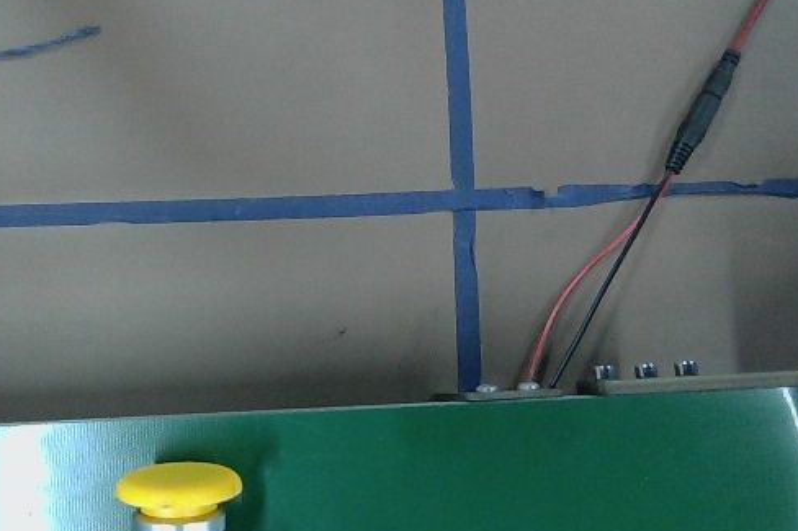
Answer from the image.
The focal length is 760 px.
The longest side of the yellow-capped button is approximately 4.0 cm.
